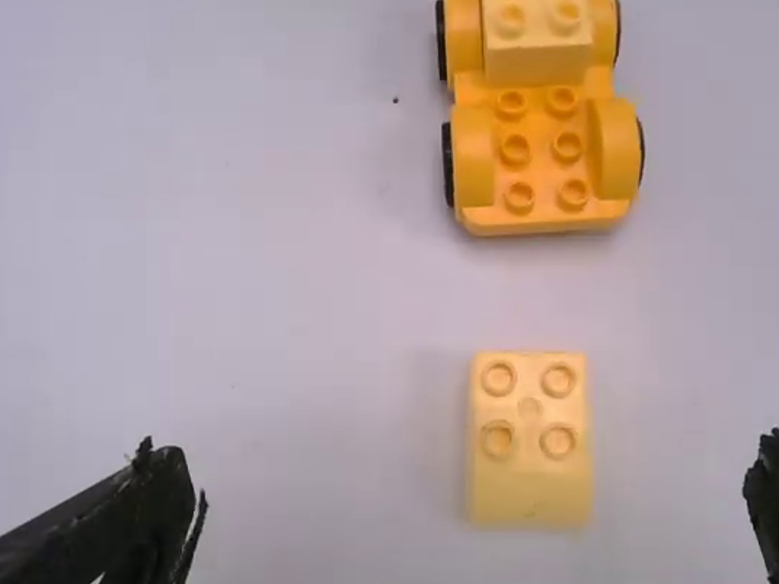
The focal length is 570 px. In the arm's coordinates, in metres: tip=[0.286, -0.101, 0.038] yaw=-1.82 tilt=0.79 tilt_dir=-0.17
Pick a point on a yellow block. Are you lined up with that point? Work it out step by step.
Yellow block: pixel (530, 478)
Going straight down, the gripper lands at: (481, 474)
Gap right in the picture: about 0.014 m
Gap up in the picture: about -0.001 m
Picture right, in the arm's axes = (cos(yaw), sin(yaw)) = (cos(-1.82), sin(-1.82)) = (-0.247, -0.969)
Picture up, in the arm's axes = (-sin(yaw), cos(yaw)) = (0.969, -0.247)
Move = gap right * picture right + gap up * picture up = 0.014 * (-0.247, -0.969) + (-0.001) * (0.969, -0.247) = (-0.004, -0.013) m
Goal = tip + move = (0.286, -0.101) + (-0.004, -0.013) = (0.282, -0.114) m
Distance to move = sqrt((-0.004)^2 + (-0.013)^2) = 0.014 m
Lined up (within 0.02 m)? 0.014 < 0.02, so yes
